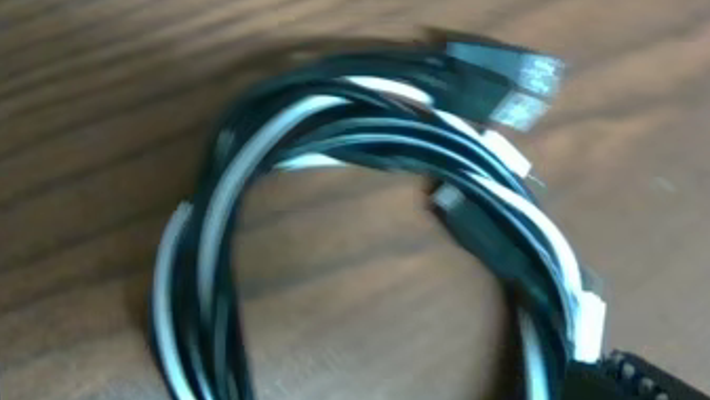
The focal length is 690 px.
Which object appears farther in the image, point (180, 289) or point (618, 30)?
point (618, 30)

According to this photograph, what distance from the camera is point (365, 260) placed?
0.192 metres

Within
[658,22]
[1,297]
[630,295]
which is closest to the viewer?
[1,297]

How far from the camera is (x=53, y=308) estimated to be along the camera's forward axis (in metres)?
0.161

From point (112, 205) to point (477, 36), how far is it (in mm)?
122

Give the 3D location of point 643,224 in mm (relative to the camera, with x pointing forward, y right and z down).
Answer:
(226, 90, 7)

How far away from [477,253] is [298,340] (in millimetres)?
55

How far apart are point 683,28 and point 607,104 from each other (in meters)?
0.047

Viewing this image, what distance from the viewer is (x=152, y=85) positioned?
0.587 ft

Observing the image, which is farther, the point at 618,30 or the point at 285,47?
the point at 618,30

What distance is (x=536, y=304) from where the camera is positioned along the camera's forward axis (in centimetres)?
19.2

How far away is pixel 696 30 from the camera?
0.249m

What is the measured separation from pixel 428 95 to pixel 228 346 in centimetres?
8.8

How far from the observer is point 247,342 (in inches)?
6.95

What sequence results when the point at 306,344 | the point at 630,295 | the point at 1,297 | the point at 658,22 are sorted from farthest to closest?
1. the point at 658,22
2. the point at 630,295
3. the point at 306,344
4. the point at 1,297

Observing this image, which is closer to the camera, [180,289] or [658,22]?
[180,289]

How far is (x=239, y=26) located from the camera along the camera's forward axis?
19.1 cm

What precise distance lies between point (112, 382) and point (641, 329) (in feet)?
0.506

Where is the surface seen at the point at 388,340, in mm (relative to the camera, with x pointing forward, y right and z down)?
(190, 8, 38)

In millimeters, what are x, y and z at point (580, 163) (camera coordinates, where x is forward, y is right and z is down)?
(222, 70, -12)

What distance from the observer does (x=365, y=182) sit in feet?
0.642

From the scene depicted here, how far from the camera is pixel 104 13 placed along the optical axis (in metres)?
0.177

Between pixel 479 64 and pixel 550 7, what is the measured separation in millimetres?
46
